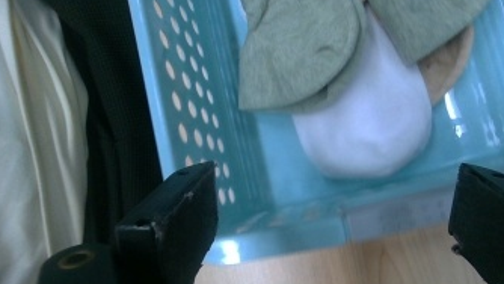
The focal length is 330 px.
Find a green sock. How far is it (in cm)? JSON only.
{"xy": [298, 50], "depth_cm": 17.3}
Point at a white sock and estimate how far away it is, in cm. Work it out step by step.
Pixel: (362, 135)
Edge pixels: (327, 176), (403, 65)
Span in pixels = sqrt((403 - 327)^2 + (176 - 65)^2) = 135 px
Physical span ≈ 7.8 cm
Depth = focal length * physical span / span in pixels = 330 * 7.8 / 135 = 19.1 cm
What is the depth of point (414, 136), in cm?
18.5
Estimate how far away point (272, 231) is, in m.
0.13
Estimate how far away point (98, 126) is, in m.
0.24
